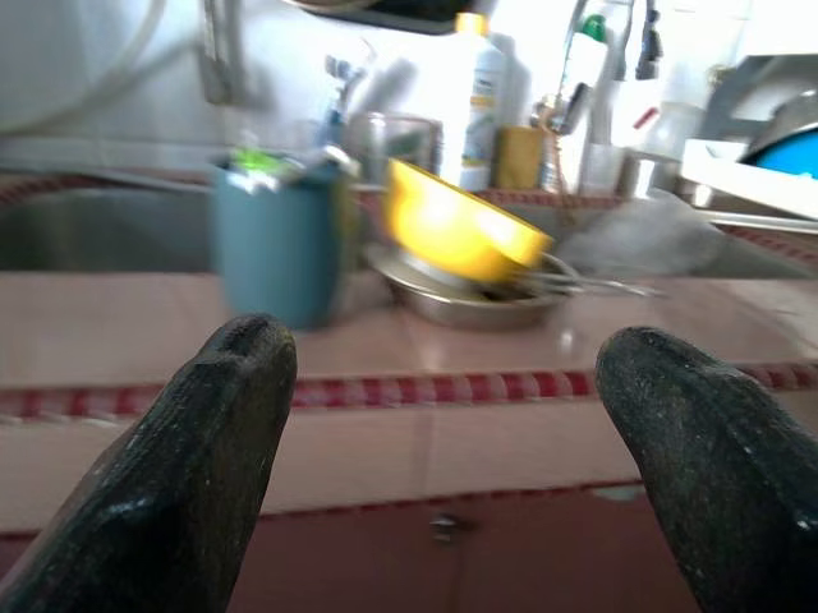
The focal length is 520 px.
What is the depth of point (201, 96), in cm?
67.3
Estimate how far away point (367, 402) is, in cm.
25.5
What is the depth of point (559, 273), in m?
0.374
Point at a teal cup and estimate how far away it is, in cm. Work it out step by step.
Location: (283, 239)
Edges: (215, 247), (347, 245)
Size in the image = √((347 - 215)² + (247 - 245)²) = 132 px
Physical size ≈ 7.2 cm
Distance = focal length · physical size / size in the image = 520 · 7.2 / 132 = 28.4 cm
